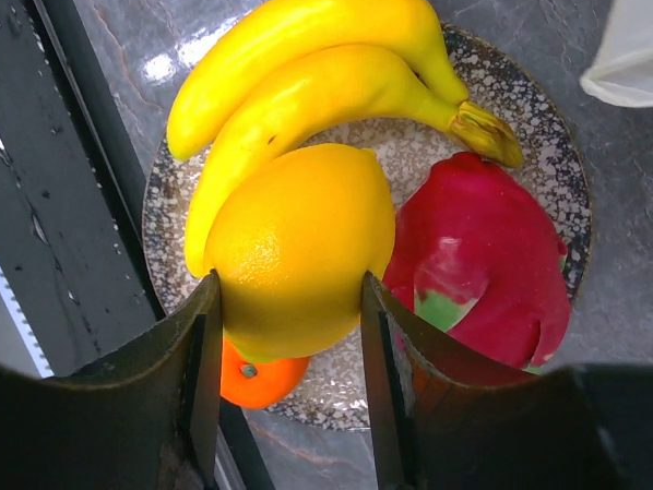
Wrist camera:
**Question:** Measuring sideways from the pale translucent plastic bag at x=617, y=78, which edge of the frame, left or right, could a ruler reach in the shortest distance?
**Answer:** Right

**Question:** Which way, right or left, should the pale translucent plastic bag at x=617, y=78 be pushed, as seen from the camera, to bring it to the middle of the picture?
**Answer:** Left

